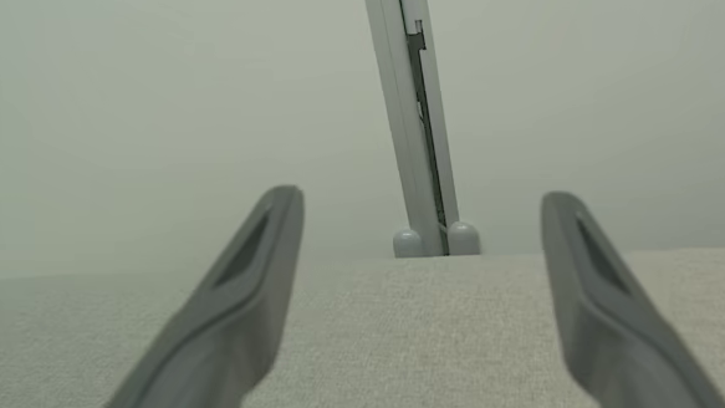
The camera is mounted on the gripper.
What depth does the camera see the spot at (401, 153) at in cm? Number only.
74.9

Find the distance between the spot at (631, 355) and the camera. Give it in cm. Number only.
7.1

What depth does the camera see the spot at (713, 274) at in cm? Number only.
37.9

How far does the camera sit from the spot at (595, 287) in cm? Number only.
8.0

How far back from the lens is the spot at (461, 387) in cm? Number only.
32.2

